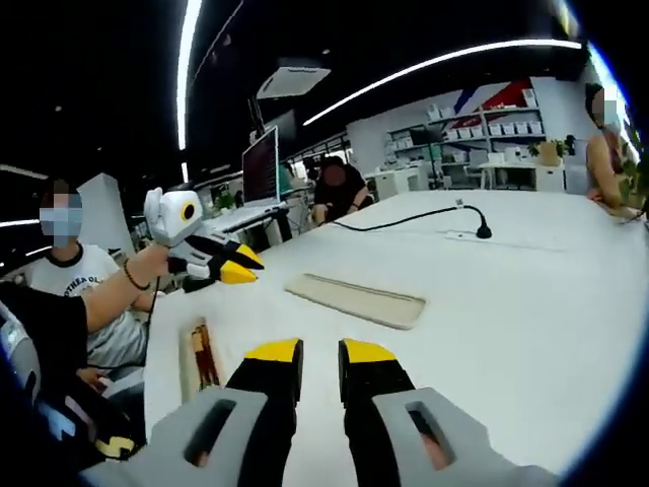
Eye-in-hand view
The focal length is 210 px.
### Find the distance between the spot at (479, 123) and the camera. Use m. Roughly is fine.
approx. 2.9 m

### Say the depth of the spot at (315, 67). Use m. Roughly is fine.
approx. 2.2 m

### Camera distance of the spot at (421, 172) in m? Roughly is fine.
approx. 3.5 m

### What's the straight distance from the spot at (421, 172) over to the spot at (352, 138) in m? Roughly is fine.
approx. 2.8 m

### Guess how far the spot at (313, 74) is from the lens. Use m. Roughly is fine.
approx. 2.4 m

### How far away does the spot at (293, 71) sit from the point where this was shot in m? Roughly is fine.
approx. 2.2 m

